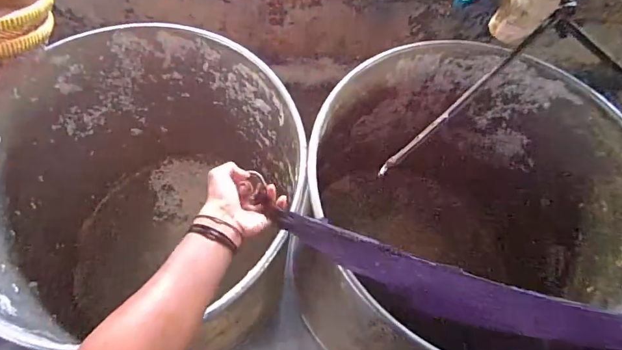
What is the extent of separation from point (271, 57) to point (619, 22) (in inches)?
61.01

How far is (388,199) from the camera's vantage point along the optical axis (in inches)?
63.88

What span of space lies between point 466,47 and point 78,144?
123.3 centimetres

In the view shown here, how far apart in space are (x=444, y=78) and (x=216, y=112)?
0.743 metres

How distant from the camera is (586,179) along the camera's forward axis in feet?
4.006

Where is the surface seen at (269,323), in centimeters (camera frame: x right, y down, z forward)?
(-15.5, 52.9, 154.6)

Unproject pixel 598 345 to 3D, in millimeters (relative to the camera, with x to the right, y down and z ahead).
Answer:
(541, 320, 873)

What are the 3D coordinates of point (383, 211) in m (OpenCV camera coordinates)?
(0.267, 0.133, 1.631)

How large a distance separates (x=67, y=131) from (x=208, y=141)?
0.471m

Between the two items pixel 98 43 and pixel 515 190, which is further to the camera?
pixel 515 190

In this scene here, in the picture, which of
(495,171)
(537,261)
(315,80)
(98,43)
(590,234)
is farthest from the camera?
(315,80)

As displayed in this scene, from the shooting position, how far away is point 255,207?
67.4cm

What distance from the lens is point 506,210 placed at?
1483 millimetres

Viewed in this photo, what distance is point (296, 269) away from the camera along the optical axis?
1627 millimetres

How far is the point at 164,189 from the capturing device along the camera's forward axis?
1.697m

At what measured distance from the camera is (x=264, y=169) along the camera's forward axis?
1.511 meters

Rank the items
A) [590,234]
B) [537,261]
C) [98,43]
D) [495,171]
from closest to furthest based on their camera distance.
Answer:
[98,43] → [590,234] → [537,261] → [495,171]

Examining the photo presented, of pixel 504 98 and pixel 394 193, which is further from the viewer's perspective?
pixel 394 193

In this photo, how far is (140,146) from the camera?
5.030 feet

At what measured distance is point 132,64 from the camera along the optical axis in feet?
3.927

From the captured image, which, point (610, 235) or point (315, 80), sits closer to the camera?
point (610, 235)

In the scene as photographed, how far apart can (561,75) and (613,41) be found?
1.175m

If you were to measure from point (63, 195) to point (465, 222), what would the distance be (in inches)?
55.74
